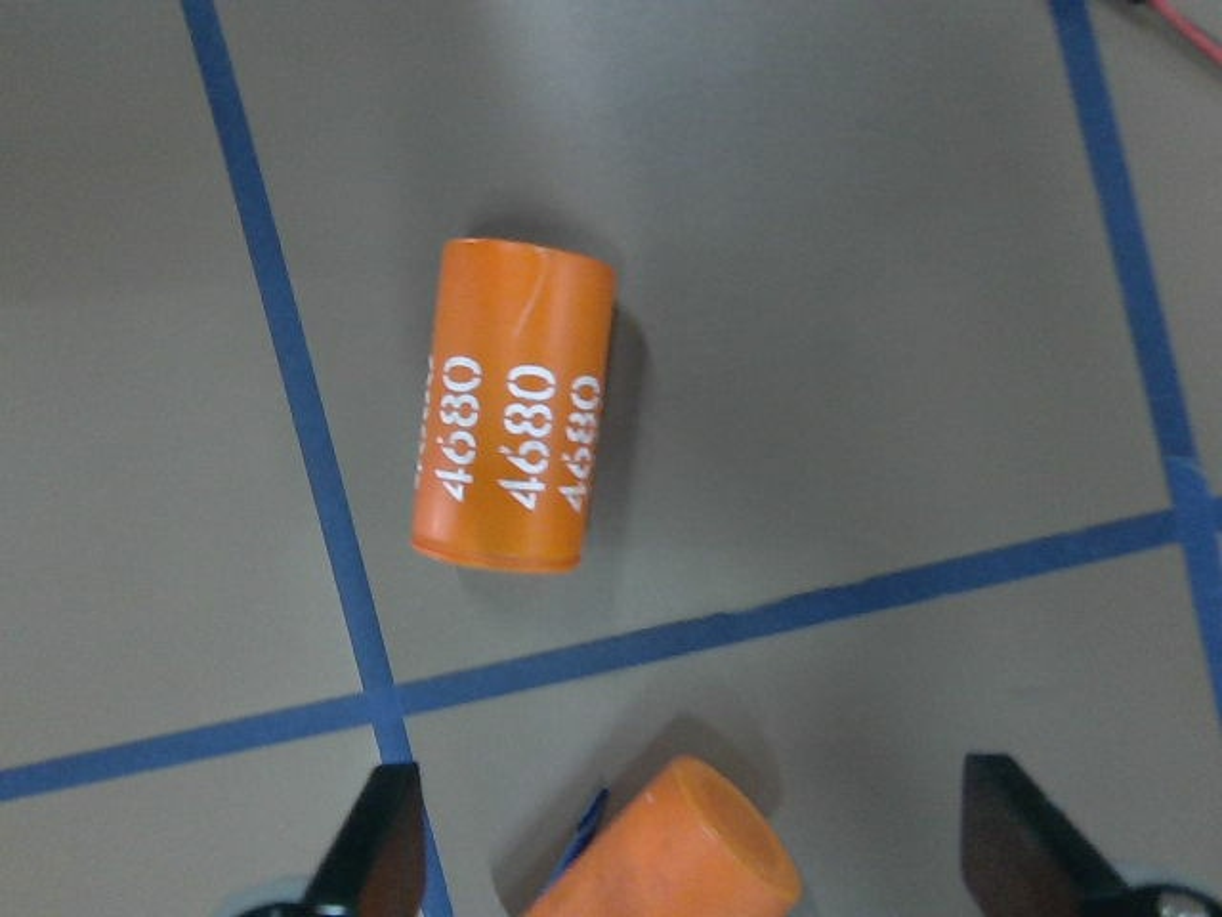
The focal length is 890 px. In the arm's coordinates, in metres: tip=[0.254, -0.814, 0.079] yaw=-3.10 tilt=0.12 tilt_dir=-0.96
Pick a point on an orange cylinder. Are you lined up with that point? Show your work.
Orange cylinder: at (516, 386)
Going straight down, the gripper lands at: (684, 652)
Offset right in the picture ≈ -0.040 m
Offset up in the picture ≈ 0.077 m
Picture right, in the arm's axes = (cos(yaw), sin(yaw)) = (cos(-3.10), sin(-3.10)) = (-0.999, -0.042)
Picture up, in the arm's axes = (-sin(yaw), cos(yaw)) = (0.042, -0.999)
Move = offset right × picture right + offset up × picture up = -0.040 × (-0.999, -0.042) + 0.077 × (0.042, -0.999) = (0.043, -0.075) m
Target = tip + move = (0.254, -0.814) + (0.043, -0.075) = (0.297, -0.889) m
Length of the move = √(0.043² + (-0.075)²) = 0.086 m
Lined up (within 0.02 m)? 0.086 ≥ 0.02, so no
